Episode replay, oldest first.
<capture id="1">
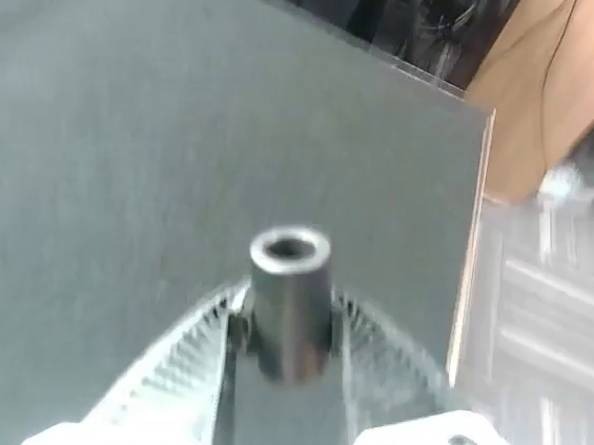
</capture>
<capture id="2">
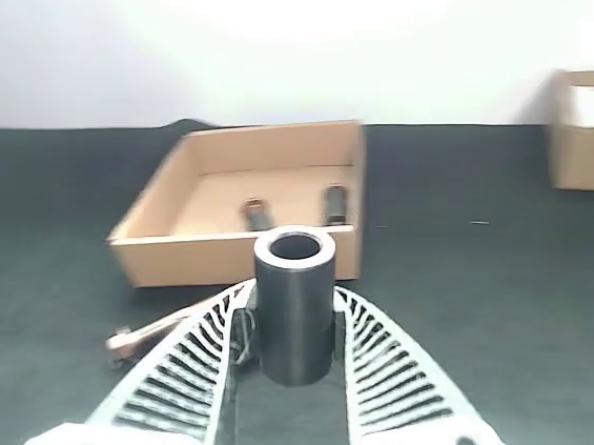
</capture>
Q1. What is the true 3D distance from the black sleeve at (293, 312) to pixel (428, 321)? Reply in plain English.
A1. The segment joining the black sleeve at (293, 312) and pixel (428, 321) has a length of 7.3 inches.

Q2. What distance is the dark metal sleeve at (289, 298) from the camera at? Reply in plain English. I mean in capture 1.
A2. Measured from the camera, the dark metal sleeve at (289, 298) is 4.4 inches away.

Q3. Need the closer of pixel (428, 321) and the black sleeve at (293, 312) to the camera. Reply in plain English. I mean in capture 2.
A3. Comparing pixel (428, 321) and the black sleeve at (293, 312), the smaller distance from the camera belongs to the black sleeve at (293, 312).

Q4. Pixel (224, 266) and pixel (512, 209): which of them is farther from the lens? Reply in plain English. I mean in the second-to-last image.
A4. Between pixel (224, 266) and pixel (512, 209), the one lying at greater depth is pixel (512, 209).

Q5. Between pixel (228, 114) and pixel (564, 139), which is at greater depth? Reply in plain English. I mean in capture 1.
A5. As for pixel (228, 114) and pixel (564, 139), the farther away is pixel (564, 139).

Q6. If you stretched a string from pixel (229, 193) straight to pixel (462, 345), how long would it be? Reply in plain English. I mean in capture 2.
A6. Pixel (462, 345) lies at a distance from pixel (229, 193) of about 9.5 inches.

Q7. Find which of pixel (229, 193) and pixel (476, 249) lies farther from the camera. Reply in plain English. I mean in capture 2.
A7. Between pixel (476, 249) and pixel (229, 193), the one that lies farther from the camera is pixel (229, 193).

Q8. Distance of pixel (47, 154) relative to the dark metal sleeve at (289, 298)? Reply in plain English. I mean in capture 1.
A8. Straight-line distance, the dark metal sleeve at (289, 298) to pixel (47, 154): 7.5 inches.

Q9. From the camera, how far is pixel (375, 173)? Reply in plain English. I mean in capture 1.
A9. The distance from the camera to pixel (375, 173) is 12.3 inches.

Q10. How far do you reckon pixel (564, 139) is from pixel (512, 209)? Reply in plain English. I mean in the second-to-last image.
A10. The 3D distance between pixel (564, 139) and pixel (512, 209) comes to 12.6 inches.

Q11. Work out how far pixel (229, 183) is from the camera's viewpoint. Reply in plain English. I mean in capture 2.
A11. The z-distance from the camera to pixel (229, 183) is 17.3 inches.

